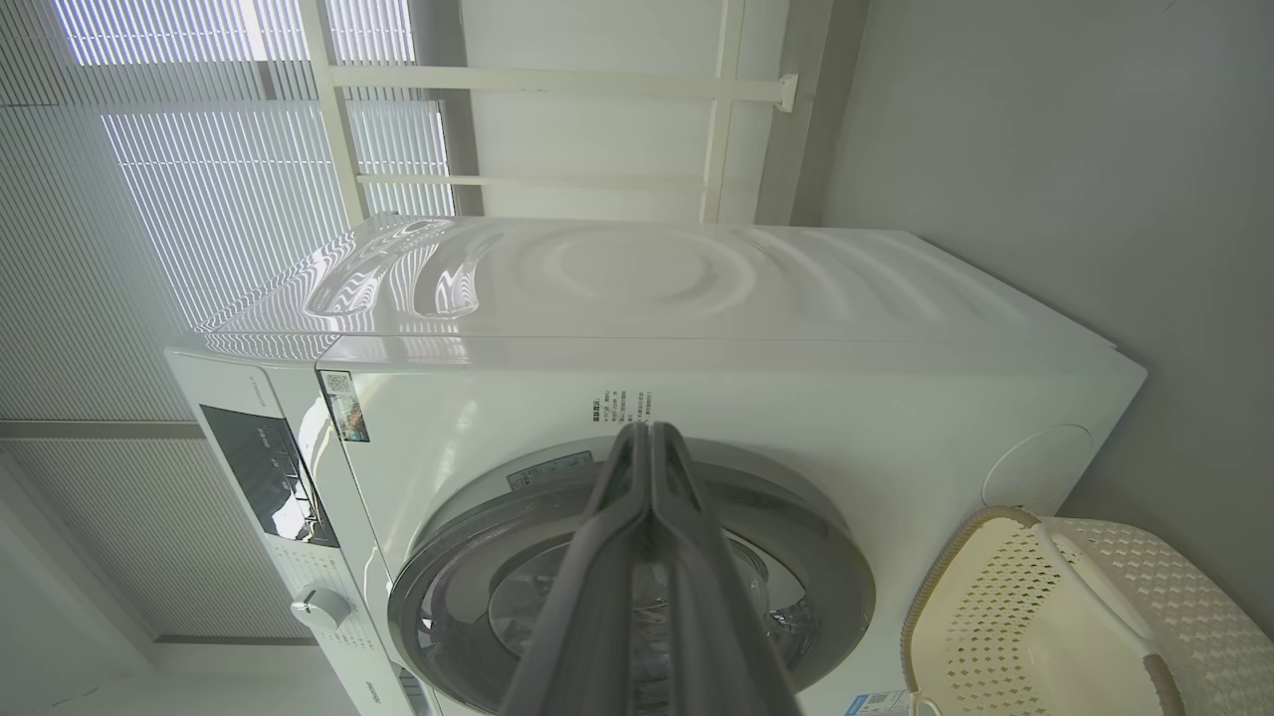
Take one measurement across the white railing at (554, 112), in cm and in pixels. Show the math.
Physical size ≈ 91.4 cm
Endpoints: (321, 112), (731, 112)
Size in pixels = 731 - 321 = 410 px
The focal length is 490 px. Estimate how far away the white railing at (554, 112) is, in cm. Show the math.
Distance from the camera = focal length * physical size / size in pixels = 490 * 91.4 / 410 = 109.2 cm
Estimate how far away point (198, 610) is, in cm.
199.0
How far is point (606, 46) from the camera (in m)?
1.076
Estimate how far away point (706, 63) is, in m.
1.097
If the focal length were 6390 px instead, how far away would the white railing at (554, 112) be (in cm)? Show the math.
Distance from the camera = focal length * physical size / size in pixels = 6390 * 91.4 / 410 = 1424.5 cm
